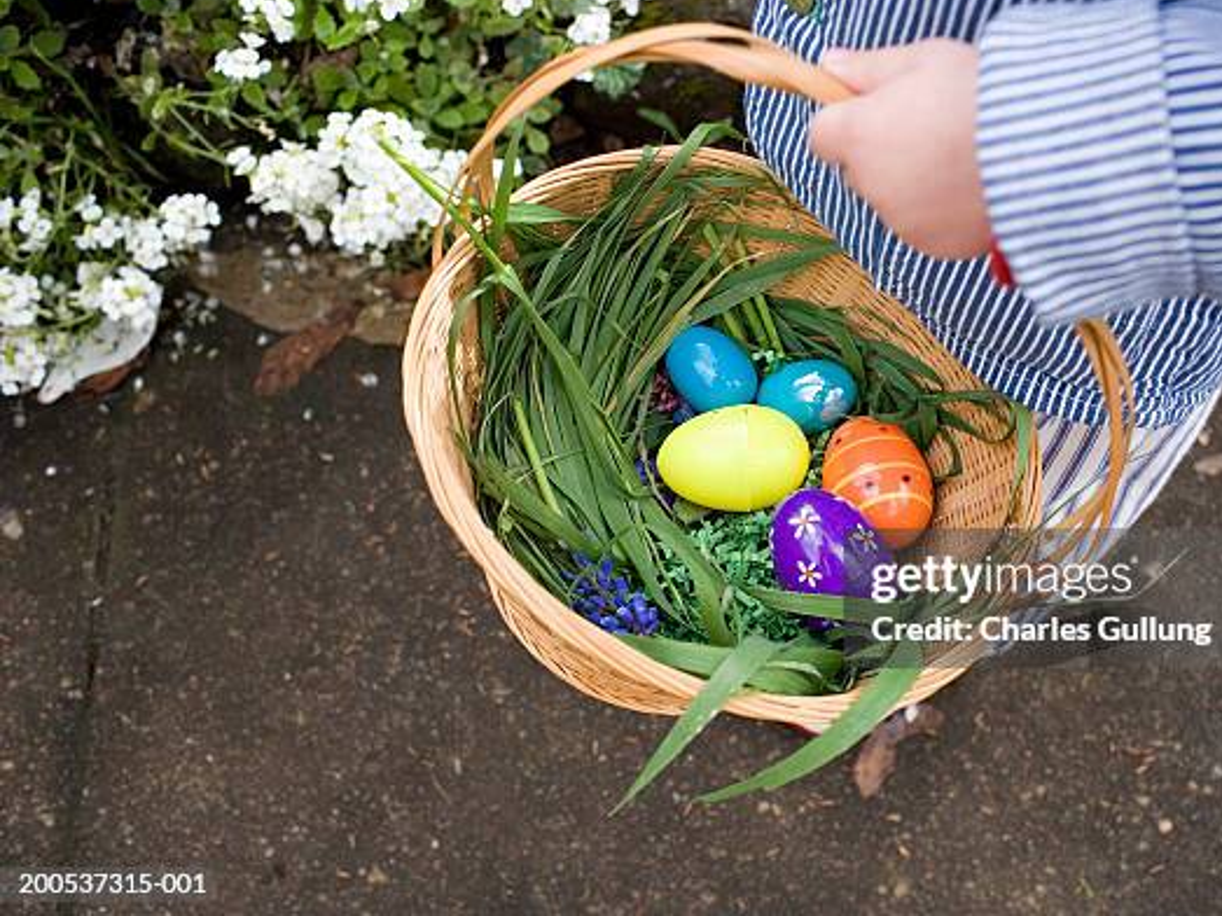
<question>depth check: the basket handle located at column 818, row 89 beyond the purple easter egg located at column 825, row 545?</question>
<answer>Nope.</answer>
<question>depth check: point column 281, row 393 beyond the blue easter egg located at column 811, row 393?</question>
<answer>Yep.</answer>
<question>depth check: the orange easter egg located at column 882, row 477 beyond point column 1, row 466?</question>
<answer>Nope.</answer>
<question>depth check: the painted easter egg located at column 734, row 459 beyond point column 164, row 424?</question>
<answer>Nope.</answer>
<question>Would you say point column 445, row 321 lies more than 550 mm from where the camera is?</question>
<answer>Yep.</answer>
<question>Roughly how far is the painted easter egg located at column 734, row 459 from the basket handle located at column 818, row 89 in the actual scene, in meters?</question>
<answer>0.236 m.</answer>
